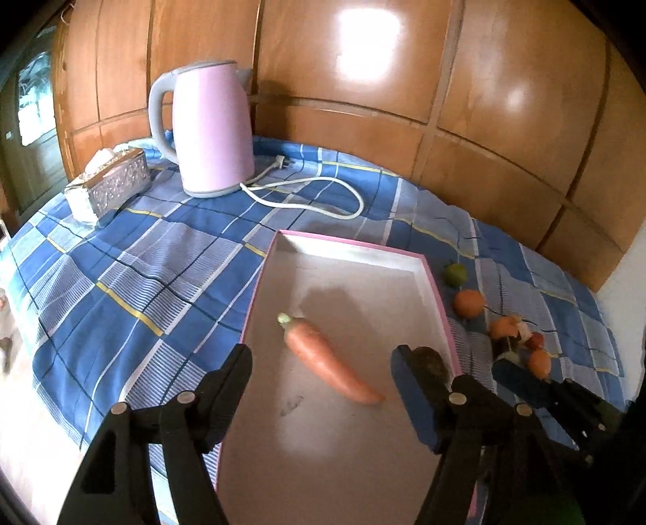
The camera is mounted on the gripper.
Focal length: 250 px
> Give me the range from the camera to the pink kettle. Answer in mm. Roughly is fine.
313
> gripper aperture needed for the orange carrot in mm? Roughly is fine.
21
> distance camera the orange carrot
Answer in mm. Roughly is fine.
183
